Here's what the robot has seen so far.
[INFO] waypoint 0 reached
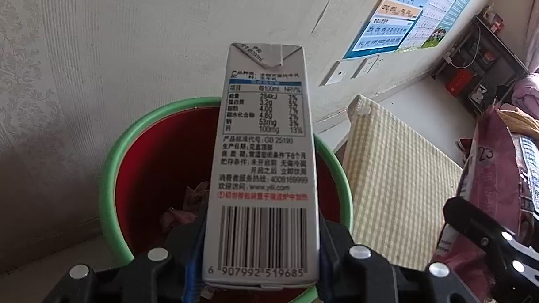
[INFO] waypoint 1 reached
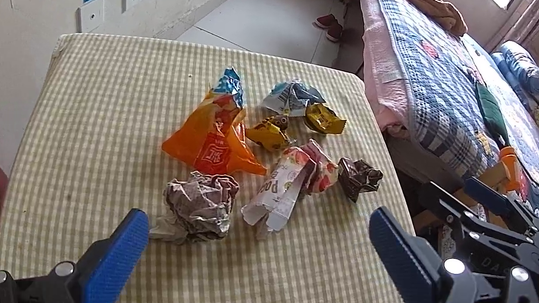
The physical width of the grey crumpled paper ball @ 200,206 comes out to six centimetres.
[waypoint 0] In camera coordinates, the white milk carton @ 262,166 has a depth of ten centimetres.
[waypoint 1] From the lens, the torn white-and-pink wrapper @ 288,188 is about twenty-eight centimetres away.
